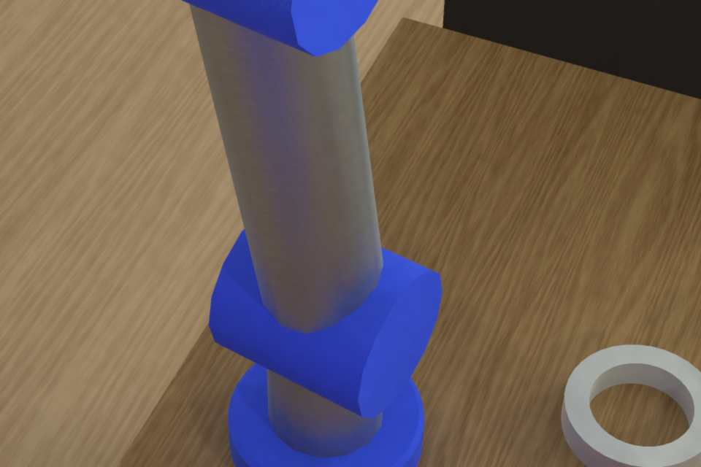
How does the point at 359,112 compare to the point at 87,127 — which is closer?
the point at 359,112

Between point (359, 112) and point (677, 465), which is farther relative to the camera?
point (677, 465)

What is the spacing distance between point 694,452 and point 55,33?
5.893 feet

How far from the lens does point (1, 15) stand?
9.097ft

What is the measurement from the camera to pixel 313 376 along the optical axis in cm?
106.0

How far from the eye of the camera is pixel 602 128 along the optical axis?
56.65 inches

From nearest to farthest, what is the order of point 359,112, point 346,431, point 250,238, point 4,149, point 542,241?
point 359,112 < point 250,238 < point 346,431 < point 542,241 < point 4,149

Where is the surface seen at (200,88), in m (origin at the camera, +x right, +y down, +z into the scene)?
(-0.239, -0.231, 2.654)

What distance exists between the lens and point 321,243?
966mm

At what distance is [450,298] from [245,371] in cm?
17.4

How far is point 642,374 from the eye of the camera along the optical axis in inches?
48.72

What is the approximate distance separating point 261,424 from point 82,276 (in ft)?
4.09

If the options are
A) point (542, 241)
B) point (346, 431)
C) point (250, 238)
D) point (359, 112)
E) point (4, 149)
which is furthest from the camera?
point (4, 149)

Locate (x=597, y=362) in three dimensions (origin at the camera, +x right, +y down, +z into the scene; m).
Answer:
(0.183, 0.095, 1.229)

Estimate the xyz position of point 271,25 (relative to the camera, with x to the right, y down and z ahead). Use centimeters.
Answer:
(-3.7, -9.6, 76.8)

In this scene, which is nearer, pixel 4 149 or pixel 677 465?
pixel 677 465

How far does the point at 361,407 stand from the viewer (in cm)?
106.1

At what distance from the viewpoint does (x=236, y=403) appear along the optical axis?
1184 millimetres

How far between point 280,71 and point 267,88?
1.6 centimetres

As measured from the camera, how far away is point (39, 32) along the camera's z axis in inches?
108.04

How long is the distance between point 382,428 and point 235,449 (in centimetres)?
10.5

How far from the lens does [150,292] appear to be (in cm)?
235.5

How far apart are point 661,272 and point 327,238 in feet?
1.46
